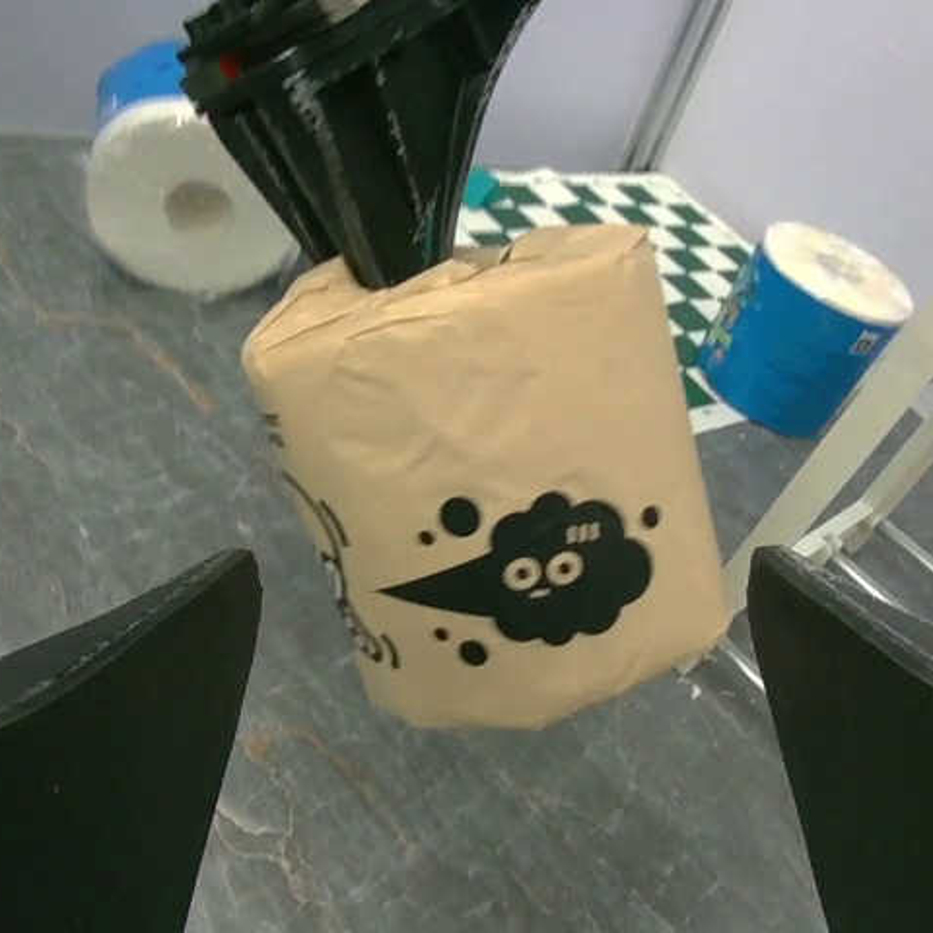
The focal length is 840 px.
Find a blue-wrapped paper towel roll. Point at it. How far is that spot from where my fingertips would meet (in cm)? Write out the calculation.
Where the fingertips would meet: at (504, 566), depth ≈ 14.9 cm
Blue-wrapped paper towel roll: at (815, 310), depth ≈ 52.0 cm
Ahead = object depth - fingertip depth = 52.0 - 14.9 = 37.1 cm
Right of the fingertips ≈ 19.0 cm
Down from the fingertips ≈ -11.6 cm
Straight-line distance = √(ahead² + right² + down²) = √(37.1² + 19.0² + (-11.6)²) = 43.3 cm
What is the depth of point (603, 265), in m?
0.20
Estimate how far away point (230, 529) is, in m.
0.38
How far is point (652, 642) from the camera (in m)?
0.22
